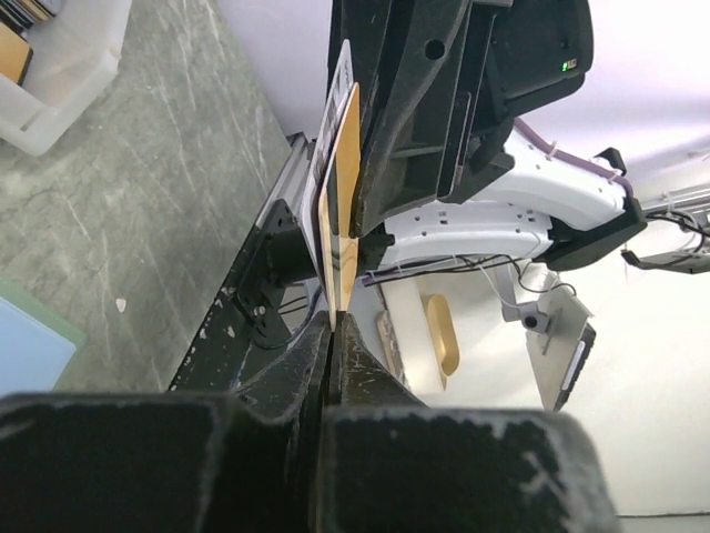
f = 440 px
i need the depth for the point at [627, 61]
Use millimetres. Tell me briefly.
The camera sees the point at [627, 61] at a depth of 619mm.

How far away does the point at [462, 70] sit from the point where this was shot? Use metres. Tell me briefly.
The point at [462, 70] has a depth from the camera of 0.200m.

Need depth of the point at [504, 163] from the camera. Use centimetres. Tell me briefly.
In this image, the depth of the point at [504, 163] is roughly 33.2cm.

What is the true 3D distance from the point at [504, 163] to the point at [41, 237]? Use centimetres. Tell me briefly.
A string stretched from the point at [504, 163] to the point at [41, 237] would measure 32.5cm.

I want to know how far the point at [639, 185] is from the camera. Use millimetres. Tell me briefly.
The depth of the point at [639, 185] is 756mm.

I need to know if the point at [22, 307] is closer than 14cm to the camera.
no

